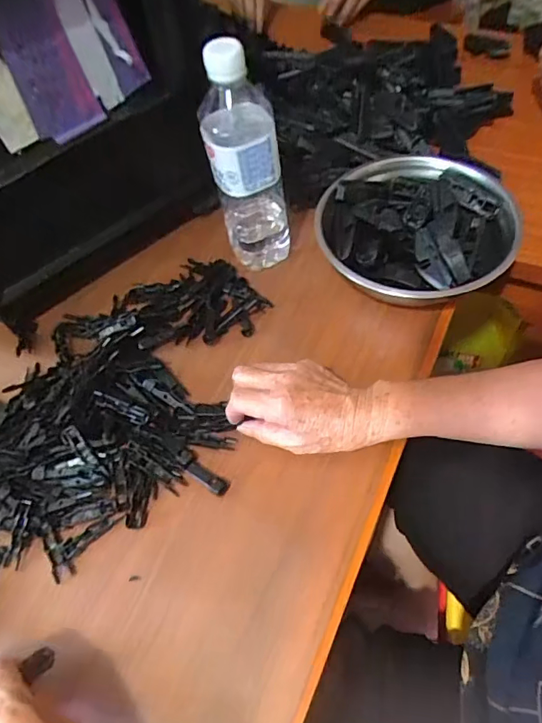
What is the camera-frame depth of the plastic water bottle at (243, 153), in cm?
46.3
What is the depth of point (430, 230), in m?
0.49
